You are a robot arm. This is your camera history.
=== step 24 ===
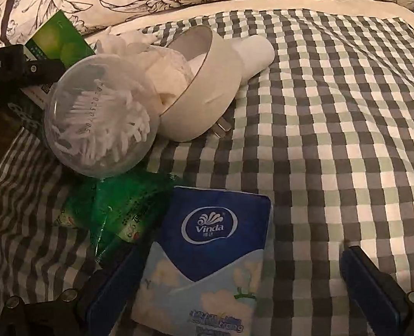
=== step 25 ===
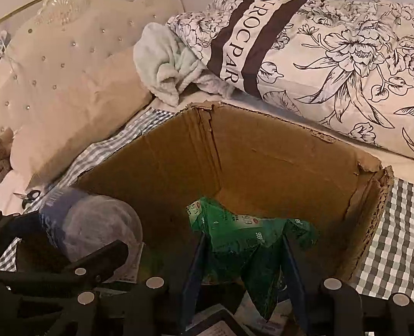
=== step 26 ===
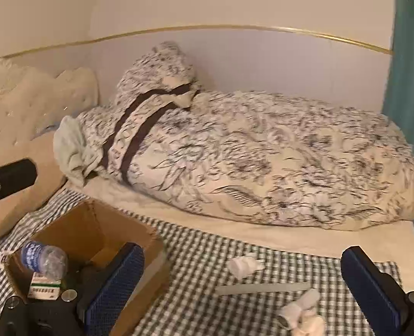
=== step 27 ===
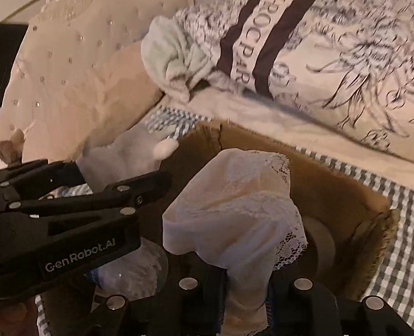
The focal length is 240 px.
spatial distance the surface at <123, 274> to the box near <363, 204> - 20 cm
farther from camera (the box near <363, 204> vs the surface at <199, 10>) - the surface at <199, 10>
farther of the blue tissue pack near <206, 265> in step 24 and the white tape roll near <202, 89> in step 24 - the white tape roll
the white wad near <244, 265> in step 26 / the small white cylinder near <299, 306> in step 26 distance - 15 cm
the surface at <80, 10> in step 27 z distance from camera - 93 cm
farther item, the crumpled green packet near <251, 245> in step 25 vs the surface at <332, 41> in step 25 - the surface at <332, 41> in step 25
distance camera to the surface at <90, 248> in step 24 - 13 cm
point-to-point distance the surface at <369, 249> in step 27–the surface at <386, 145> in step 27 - 27 cm
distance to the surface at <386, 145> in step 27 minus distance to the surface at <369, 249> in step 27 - 17 cm
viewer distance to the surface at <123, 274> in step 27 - 17 cm
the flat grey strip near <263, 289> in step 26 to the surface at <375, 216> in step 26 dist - 39 cm
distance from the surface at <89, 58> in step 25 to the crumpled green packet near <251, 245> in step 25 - 135 cm
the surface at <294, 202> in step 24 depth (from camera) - 12 cm
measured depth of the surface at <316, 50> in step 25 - 36 cm
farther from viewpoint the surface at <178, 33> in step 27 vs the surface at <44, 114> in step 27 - the surface at <178, 33> in step 27
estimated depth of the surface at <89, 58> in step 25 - 109 cm
